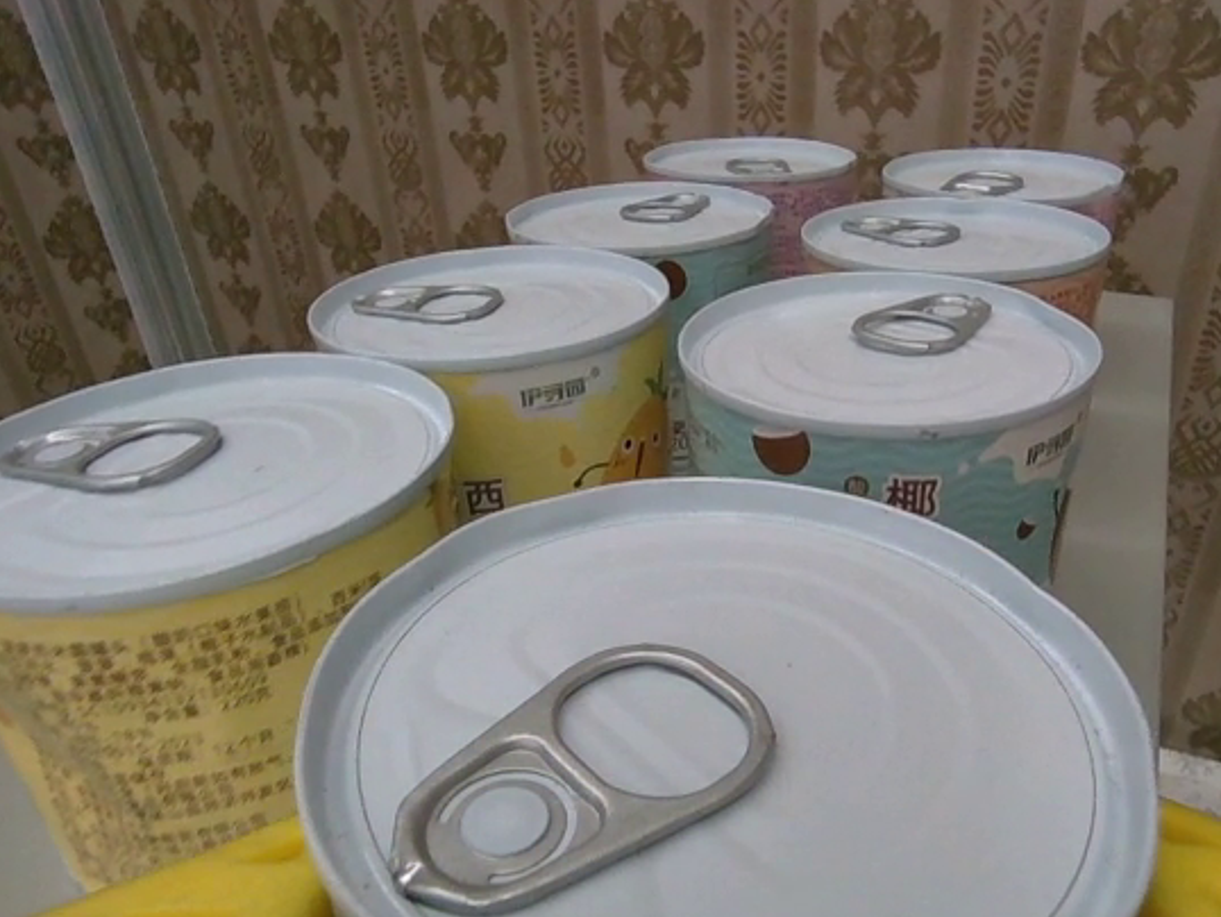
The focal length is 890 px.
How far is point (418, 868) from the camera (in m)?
0.063
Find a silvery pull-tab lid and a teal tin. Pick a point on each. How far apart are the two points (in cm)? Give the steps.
Silvery pull-tab lid: pixel (514, 818), depth: about 6.7 cm
Teal tin: pixel (927, 393), depth: about 14.2 cm
Offset in the image plane: about 6.5 cm
Depth offset = 14.2 - 6.7 = 7.5 cm
Straight-line distance = sqrt(offset in the image plane^2 + depth offset^2) = sqrt(6.5^2 + 7.5^2) = 9.9 cm
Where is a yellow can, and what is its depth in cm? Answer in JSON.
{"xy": [187, 523], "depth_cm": 11.5}
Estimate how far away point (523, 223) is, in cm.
24.7
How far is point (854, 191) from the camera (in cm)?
30.5
